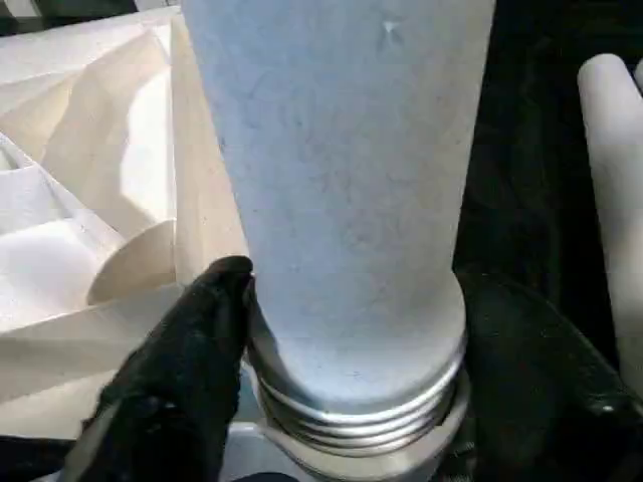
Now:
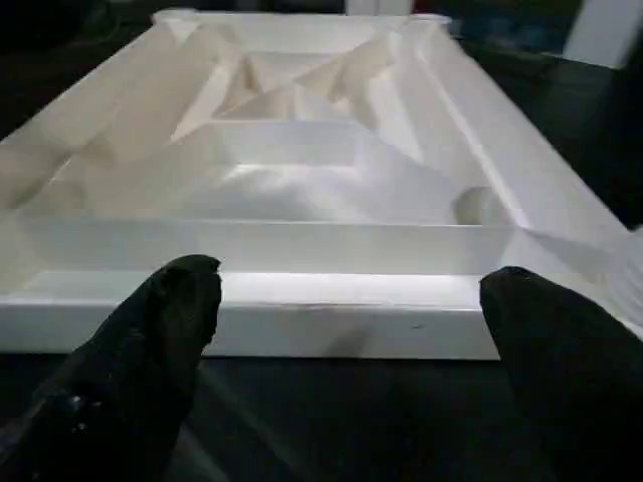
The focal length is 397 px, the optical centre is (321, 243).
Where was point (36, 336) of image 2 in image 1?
out of view
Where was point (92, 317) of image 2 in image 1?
out of view
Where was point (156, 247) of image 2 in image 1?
out of view
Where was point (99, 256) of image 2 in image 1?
out of view
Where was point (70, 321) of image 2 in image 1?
out of view
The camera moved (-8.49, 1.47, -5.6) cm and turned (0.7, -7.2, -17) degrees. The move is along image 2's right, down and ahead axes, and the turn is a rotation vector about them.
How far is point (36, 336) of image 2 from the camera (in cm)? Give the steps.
Match in image 1: out of view, so can't triangulate
Estimated depth ≈ 15.6 cm
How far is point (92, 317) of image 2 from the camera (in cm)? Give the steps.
Match in image 1: out of view, so can't triangulate
Estimated depth ≈ 14.4 cm
